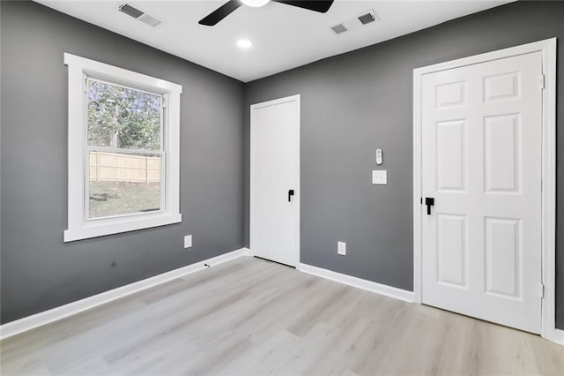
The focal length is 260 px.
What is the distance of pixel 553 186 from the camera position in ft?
6.26

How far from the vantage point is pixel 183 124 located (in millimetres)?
3139

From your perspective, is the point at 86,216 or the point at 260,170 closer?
the point at 86,216

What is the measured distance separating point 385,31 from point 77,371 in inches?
142

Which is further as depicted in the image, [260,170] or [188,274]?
[260,170]

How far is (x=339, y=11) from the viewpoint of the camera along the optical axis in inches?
85.7

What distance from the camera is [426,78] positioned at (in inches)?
95.7

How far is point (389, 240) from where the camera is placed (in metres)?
2.65

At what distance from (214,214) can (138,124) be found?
1429 mm

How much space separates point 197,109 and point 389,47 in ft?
7.61

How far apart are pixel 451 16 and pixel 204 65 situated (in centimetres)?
270

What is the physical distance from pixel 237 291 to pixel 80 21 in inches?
115

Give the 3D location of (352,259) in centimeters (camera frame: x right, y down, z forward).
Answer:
(80, 80, 290)

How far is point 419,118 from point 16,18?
11.3 feet

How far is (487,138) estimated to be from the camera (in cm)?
215

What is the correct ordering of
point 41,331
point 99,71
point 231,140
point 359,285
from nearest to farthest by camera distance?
point 41,331 → point 99,71 → point 359,285 → point 231,140

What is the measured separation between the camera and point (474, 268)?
7.29 feet

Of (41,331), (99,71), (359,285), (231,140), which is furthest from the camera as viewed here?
(231,140)

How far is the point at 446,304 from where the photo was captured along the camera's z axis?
7.69 ft

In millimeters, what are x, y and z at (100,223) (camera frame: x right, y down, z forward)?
(-1755, 344, 2480)

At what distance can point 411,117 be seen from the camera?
2516 mm

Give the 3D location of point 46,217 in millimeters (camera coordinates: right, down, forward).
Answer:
(-1953, 245, 2131)

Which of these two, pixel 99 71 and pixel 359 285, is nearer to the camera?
pixel 99 71
